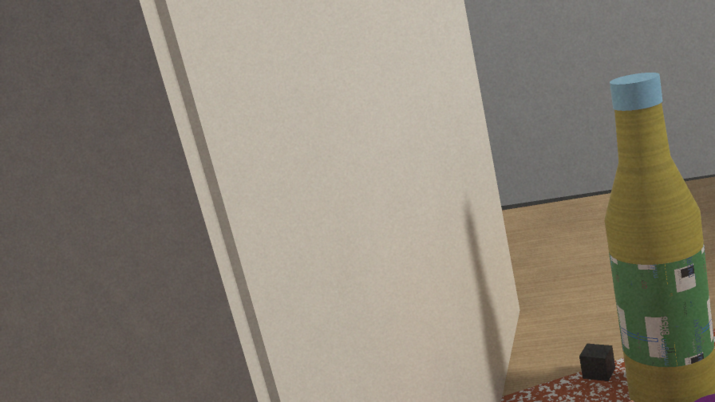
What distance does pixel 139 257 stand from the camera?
9.09 inches

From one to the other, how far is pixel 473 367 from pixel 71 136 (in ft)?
1.154

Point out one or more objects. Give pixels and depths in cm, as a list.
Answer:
- block [597,362]: 57.2 cm
- bottle [657,255]: 48.0 cm

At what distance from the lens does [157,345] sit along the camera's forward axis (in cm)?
24.0

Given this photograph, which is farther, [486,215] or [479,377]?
[486,215]

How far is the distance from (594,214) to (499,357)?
1.268ft

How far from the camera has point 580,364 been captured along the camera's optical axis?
581 mm

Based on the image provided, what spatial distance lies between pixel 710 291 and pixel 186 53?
1.960ft

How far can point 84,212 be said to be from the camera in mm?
231

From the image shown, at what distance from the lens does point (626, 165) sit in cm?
48.5

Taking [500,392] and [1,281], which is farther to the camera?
[500,392]

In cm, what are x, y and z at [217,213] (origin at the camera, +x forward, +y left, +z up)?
(22.6, 4.2, -0.4)

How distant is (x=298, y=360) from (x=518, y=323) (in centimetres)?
47.2

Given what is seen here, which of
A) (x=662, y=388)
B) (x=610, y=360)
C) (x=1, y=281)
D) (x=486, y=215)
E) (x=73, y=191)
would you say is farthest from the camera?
(x=486, y=215)

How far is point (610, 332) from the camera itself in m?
0.643

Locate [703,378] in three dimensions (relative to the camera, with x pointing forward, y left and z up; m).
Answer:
(0.506, -0.233, -0.119)

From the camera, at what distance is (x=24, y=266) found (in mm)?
246

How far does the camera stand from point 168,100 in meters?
0.210
